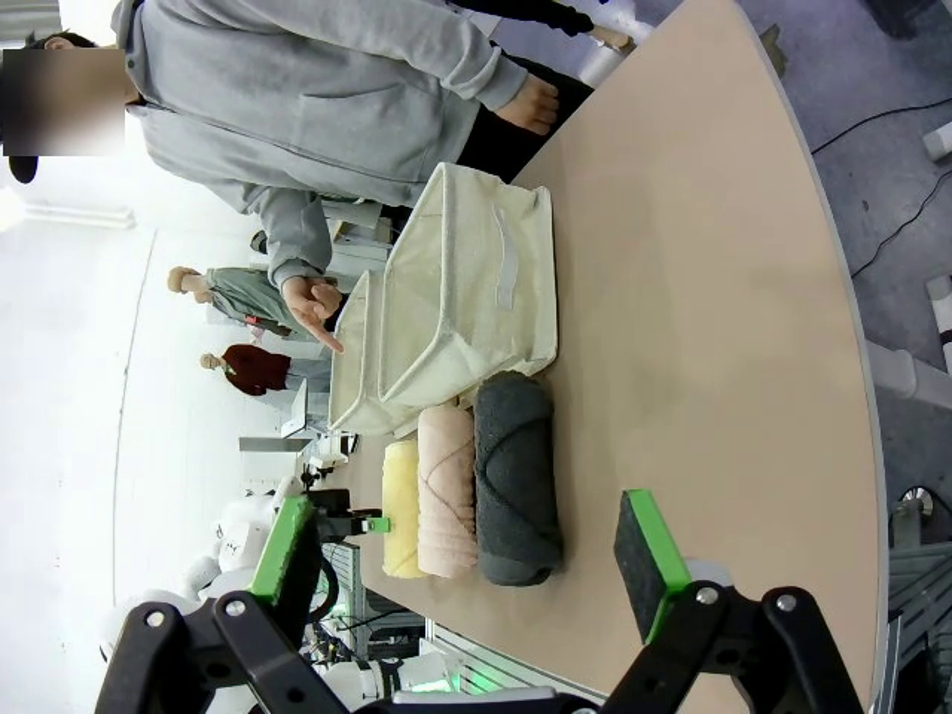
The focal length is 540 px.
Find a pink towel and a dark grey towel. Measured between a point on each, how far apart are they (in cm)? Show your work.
Pink towel: at (448, 554), depth ≈ 63.1 cm
Dark grey towel: at (516, 516), depth ≈ 48.4 cm
Difference across the image ≈ 11.4 cm
Depth difference = 63.1 - 48.4 = 14.7 cm
Total distance = √(difference across the image² + depth difference²) = √(11.4² + 14.7²) = 18.6 cm
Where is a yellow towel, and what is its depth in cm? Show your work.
Position in the image: (402, 497)
Edge pixels: (396, 443), (404, 578)
Size in the image = √((404 - 396)² + (578 - 443)²) = 135 px
Actual size ≈ 20.8 cm
Depth = focal length · actual size / size in the image = 540 · 20.8 / 135 = 83.2 cm
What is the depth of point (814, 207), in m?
0.289
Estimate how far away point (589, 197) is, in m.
0.530
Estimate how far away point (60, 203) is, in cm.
412.7
